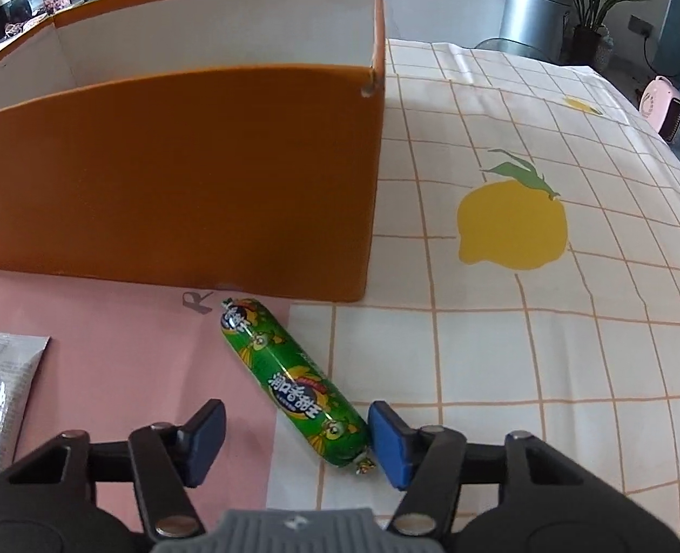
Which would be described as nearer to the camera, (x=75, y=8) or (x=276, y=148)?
(x=276, y=148)

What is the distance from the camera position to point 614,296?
20.7 cm

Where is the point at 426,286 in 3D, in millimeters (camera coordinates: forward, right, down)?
(205, 45, 5)

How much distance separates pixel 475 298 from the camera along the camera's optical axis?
202 mm

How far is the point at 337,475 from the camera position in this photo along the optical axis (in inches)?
5.84

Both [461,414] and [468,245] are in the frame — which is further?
[468,245]

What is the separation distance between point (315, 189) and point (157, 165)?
0.059 meters

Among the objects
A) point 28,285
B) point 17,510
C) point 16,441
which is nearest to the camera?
point 17,510

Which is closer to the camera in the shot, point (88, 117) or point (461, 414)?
point (88, 117)

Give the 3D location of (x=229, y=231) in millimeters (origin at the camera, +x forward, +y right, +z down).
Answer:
(164, -45, -19)

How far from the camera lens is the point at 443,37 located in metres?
1.405

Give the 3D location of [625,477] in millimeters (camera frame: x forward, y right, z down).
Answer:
(145, 146, 93)

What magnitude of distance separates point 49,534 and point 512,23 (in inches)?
65.02

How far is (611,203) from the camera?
259 millimetres

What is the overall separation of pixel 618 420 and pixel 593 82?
0.443 meters

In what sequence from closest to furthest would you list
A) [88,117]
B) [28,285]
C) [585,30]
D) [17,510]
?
[17,510] < [88,117] < [28,285] < [585,30]

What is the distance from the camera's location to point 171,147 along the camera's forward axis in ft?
0.425

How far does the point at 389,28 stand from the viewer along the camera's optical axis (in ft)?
4.558

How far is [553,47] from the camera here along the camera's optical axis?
3.865 feet

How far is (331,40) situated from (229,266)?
21.4cm

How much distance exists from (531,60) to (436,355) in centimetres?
44.2

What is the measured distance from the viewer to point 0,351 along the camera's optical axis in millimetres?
164

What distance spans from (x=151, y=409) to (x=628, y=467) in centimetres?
23.4
